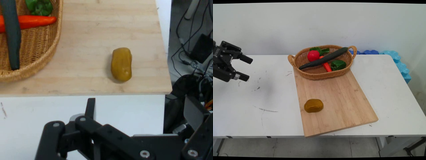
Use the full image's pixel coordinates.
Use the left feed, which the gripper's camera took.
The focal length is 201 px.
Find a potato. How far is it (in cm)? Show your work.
Location: (121, 64)
Opposite edges: (120, 81), (121, 47)
Apparent size = sqrt((121 - 120)^2 + (81 - 47)^2) = 34 px
True size ≈ 9.0 cm
Distance from the camera = focal length * true size / apparent size = 201 * 9.0 / 34 = 53.2 cm
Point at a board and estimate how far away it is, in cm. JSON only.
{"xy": [99, 40], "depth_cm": 58.6}
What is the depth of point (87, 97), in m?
0.512
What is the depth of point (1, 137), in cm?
45.7
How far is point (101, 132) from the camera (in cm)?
11.5
